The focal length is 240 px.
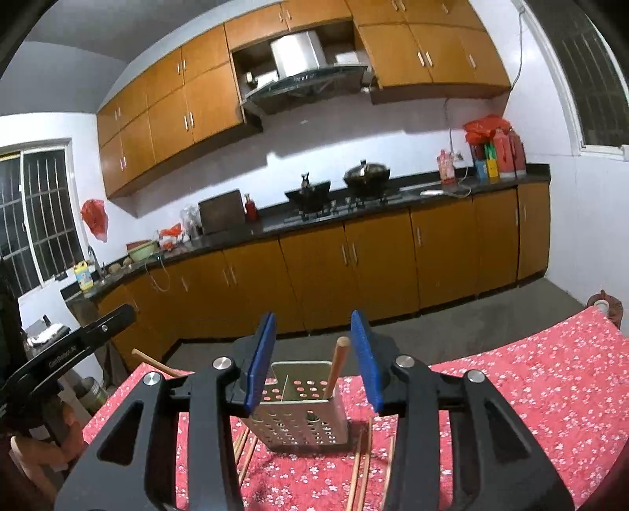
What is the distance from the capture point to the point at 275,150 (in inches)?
68.87

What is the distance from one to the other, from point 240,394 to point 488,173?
198.2 centimetres

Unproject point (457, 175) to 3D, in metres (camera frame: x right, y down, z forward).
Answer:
(1.134, -0.633, 1.599)

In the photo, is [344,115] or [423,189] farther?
[344,115]

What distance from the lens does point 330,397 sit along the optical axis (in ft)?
0.689

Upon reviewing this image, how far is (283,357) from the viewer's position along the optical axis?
141.1cm

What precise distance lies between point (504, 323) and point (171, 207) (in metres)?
2.786

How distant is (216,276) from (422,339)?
1.333 metres

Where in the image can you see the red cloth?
(531, 392)

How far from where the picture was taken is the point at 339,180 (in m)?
1.765

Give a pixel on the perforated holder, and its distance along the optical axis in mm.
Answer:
(303, 416), 224 mm

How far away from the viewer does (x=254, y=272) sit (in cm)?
144.9

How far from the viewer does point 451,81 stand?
1.106 m

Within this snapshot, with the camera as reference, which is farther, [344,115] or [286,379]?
[344,115]

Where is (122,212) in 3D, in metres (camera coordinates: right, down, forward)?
(-1.960, -0.443, 1.889)

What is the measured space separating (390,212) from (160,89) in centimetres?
197.6

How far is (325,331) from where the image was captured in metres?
1.585

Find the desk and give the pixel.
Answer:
(511, 392)

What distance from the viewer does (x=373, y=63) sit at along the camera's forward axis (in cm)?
115.3

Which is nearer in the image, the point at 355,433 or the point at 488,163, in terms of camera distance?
the point at 355,433
